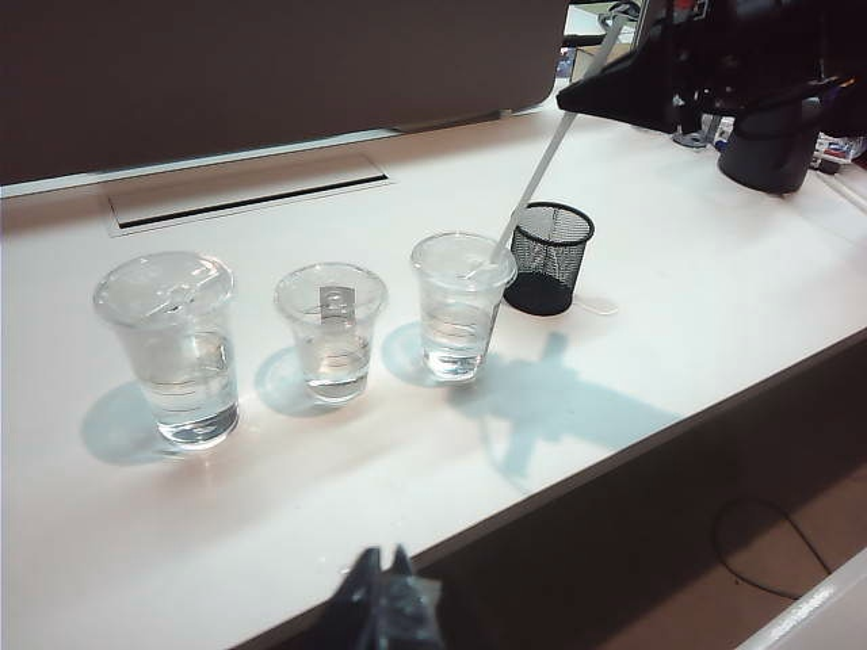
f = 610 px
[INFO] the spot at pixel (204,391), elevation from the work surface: 6.5 cm
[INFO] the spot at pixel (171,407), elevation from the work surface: 5.1 cm
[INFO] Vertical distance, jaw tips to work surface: 33.8 cm
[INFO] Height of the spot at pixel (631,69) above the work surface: 31.4 cm
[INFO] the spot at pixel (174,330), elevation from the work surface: 13.5 cm
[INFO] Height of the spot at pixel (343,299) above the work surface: 10.6 cm
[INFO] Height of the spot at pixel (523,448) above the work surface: 0.0 cm
